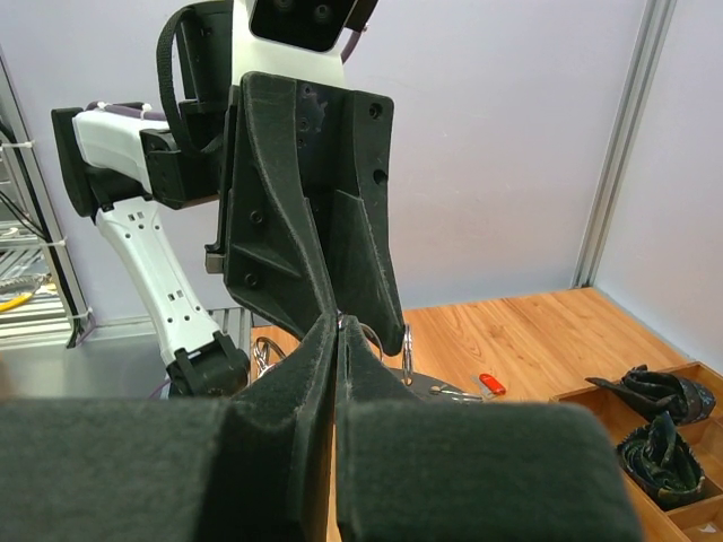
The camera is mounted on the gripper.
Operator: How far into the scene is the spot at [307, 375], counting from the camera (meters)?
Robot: It's about 0.092 meters away.
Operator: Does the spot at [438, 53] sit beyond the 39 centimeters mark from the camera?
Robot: Yes.
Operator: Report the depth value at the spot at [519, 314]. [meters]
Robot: It's roughly 0.839 meters from the lens.
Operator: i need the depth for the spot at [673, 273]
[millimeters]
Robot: Roughly 763 millimeters from the viewpoint.
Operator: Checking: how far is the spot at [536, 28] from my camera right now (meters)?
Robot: Approximately 0.721 meters.
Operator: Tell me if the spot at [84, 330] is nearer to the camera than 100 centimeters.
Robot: Yes.
